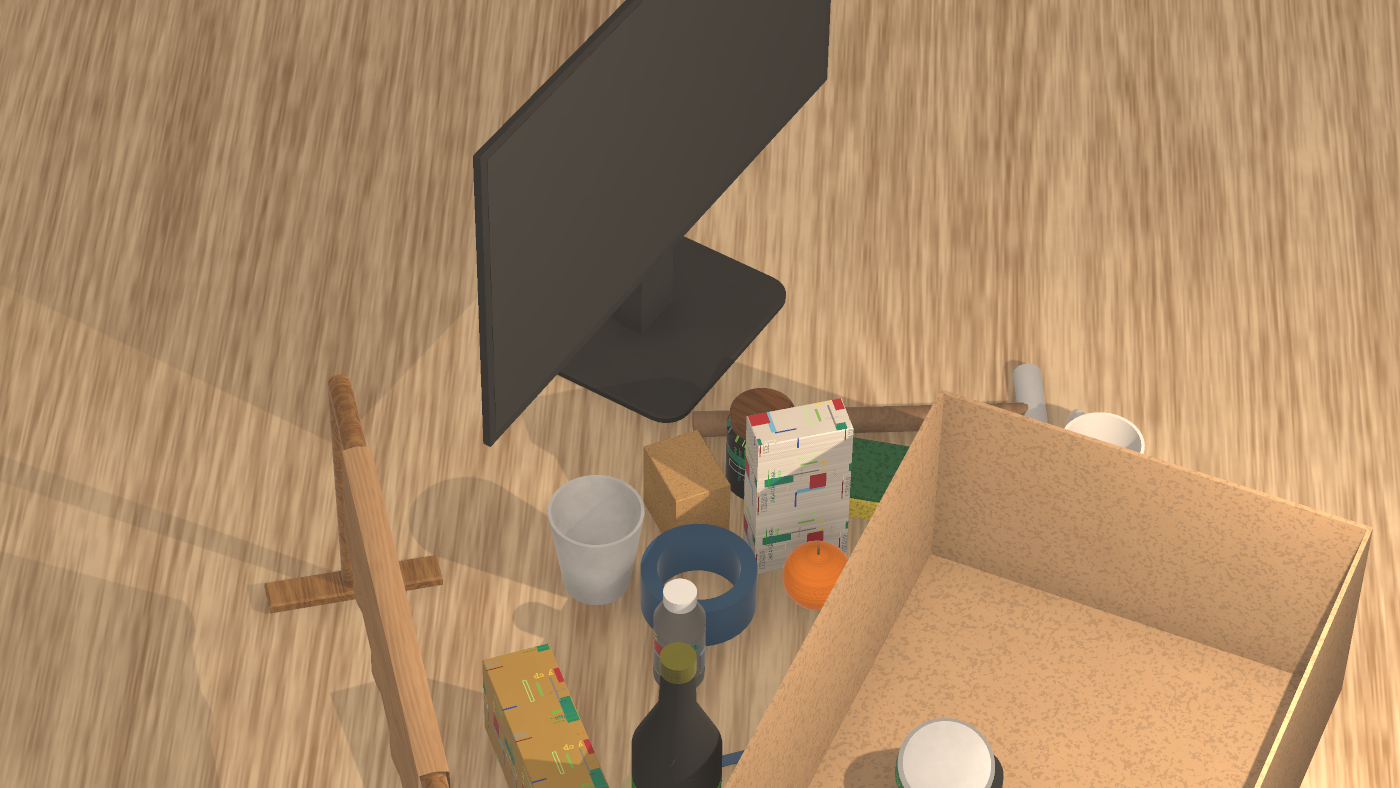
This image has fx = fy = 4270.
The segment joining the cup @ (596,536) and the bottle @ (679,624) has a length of 0.19 m.
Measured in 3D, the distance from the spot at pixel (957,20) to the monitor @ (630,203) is 0.64 m.
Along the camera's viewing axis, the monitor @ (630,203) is 3.94 m out.
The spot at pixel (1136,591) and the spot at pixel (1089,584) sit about 0.05 m from each other.
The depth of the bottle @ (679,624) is 3.77 m.
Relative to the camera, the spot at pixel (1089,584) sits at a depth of 3.88 m.
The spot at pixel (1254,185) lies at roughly 4.29 m from the camera.
